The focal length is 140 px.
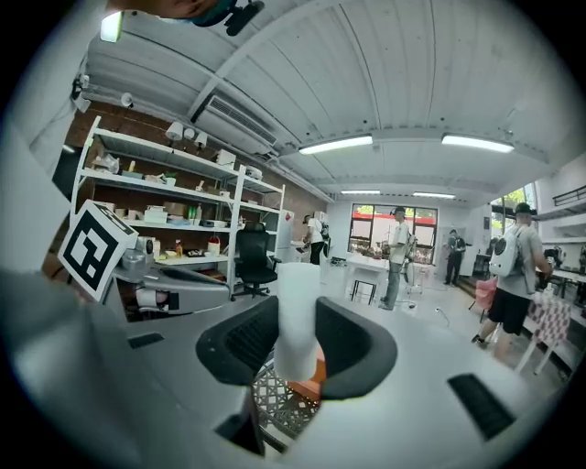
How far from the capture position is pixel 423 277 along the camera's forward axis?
3167mm

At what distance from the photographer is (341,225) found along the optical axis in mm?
5830

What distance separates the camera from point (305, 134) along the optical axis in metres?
2.256

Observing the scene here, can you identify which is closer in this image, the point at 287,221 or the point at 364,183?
the point at 287,221

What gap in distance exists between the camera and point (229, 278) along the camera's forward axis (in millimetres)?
1895

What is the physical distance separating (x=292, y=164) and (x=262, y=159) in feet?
3.346

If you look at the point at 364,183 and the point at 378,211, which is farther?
the point at 378,211

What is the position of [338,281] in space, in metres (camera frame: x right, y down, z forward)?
(0.949, 1.242, 3.071)

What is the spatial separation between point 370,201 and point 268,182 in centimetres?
407.3

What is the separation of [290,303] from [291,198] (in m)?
4.063

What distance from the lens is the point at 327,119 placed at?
1.803 m

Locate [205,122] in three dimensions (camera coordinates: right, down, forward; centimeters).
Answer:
(-139.7, -161.3, 154.0)

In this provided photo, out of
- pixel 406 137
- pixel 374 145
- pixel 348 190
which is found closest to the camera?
pixel 406 137

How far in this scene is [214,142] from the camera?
2.029 m

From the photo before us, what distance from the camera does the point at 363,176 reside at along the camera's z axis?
359.7 cm

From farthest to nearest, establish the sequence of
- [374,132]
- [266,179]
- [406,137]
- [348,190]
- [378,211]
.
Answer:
[378,211]
[348,190]
[266,179]
[374,132]
[406,137]

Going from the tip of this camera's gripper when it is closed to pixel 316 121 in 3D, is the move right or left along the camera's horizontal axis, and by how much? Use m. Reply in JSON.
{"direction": "right", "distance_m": 0.299}

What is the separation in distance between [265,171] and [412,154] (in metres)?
3.231

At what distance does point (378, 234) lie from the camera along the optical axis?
5.023 m

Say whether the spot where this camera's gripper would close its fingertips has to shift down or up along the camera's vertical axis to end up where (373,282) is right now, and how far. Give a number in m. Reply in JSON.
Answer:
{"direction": "down", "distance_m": 0.686}

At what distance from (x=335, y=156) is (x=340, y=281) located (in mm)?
2916

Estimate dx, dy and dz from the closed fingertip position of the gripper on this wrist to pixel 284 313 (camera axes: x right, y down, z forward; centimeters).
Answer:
(-0.3, 1.0, -1.3)

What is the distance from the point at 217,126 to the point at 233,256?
2036 millimetres

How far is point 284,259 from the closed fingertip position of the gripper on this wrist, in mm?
3049

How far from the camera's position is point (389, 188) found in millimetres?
3965

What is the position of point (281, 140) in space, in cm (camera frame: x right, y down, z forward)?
(-33.7, -180.5, 252.8)

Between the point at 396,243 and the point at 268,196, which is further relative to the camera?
the point at 268,196
